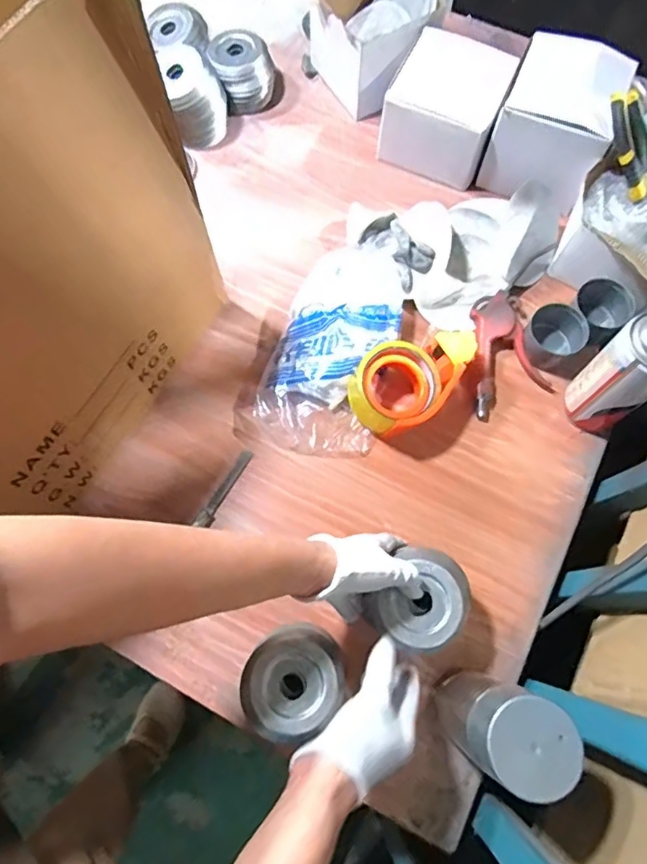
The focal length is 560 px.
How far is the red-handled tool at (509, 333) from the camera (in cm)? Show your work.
Opposite edges: (503, 291), (546, 392)
Real size across the line of sight ≈ 12.9 cm
Size in the image = sqrt((546 - 503)^2 + (392 - 291)^2) = 110 px
Depth = focal length * real size / size in the image = 560 * 12.9 / 110 = 65.7 cm
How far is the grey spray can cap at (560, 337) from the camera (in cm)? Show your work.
Opposite edges: (554, 303), (553, 370)
Real size across the line of sight ≈ 7.8 cm
Size in the image = sqrt((554 - 553)^2 + (370 - 303)^2) = 67 px
Depth = focal length * real size / size in the image = 560 * 7.8 / 67 = 65.2 cm
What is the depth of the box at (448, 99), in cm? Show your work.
Opposite edges: (468, 37), (415, 173)
Real size across the line of sight ≈ 18.6 cm
Size in the image = sqrt((468 - 415)^2 + (173 - 37)^2) = 146 px
Depth = focal length * real size / size in the image = 560 * 18.6 / 146 = 71.3 cm
